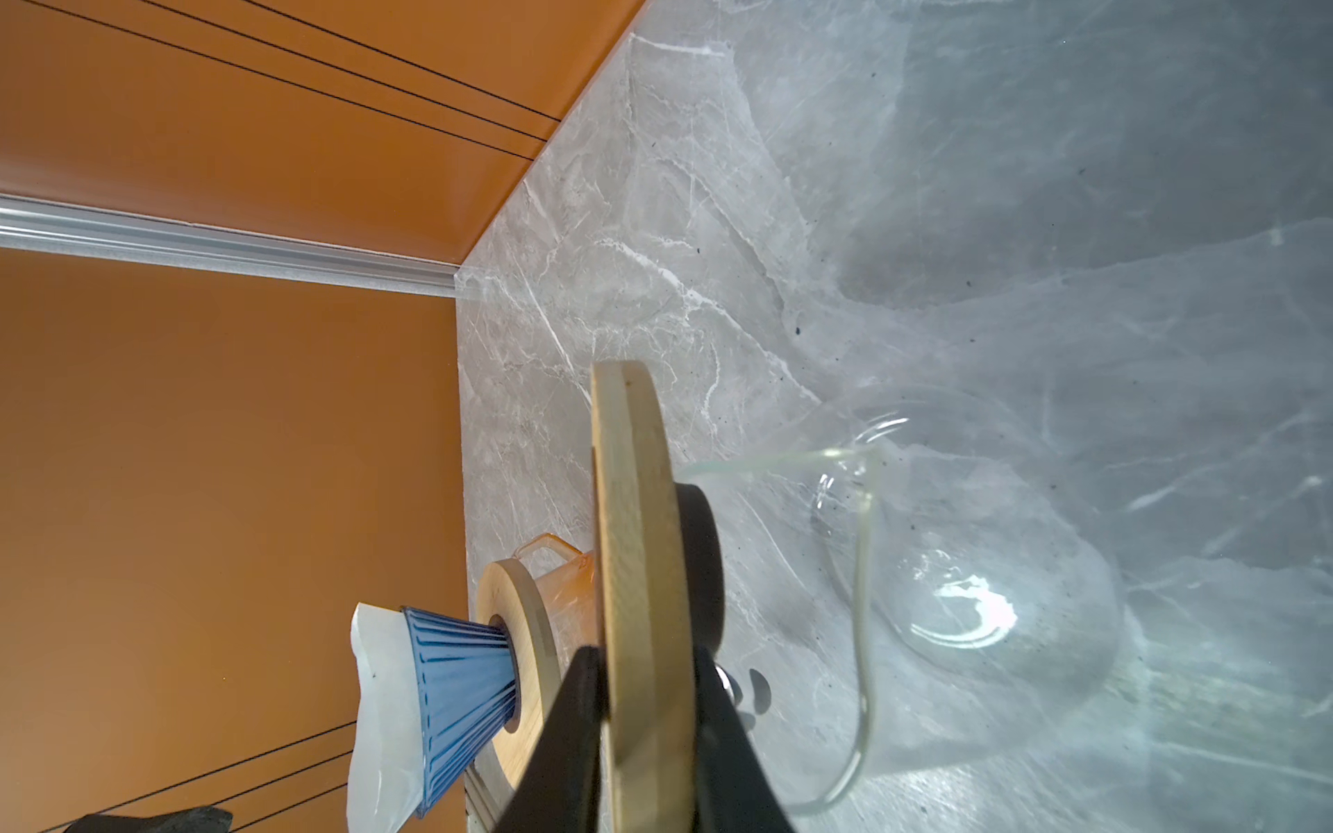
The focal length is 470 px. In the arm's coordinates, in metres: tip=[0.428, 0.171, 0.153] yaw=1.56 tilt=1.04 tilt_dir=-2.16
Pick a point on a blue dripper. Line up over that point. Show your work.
Blue dripper: at (463, 692)
Where the gripper would land: (948, 551)
Error right in the picture: about -0.171 m
Error up in the picture: about -0.083 m
Picture right, in the arm's axes = (cos(yaw), sin(yaw)) = (cos(1.56), sin(1.56)) = (0.011, 1.000)
Picture up, in the arm's axes = (-sin(yaw), cos(yaw)) = (-1.000, 0.011)
Move = error right * picture right + error up * picture up = -0.171 * (0.011, 1.000) + (-0.083) * (-1.000, 0.011) = (0.081, -0.172) m
New position = tip + move = (0.428, 0.171) + (0.081, -0.172) = (0.509, -0.001) m
Length of the move = sqrt(0.081^2 + (-0.172)^2) = 0.190 m
Lined up already (within 0.02 m)? 0.190 >= 0.02, so no
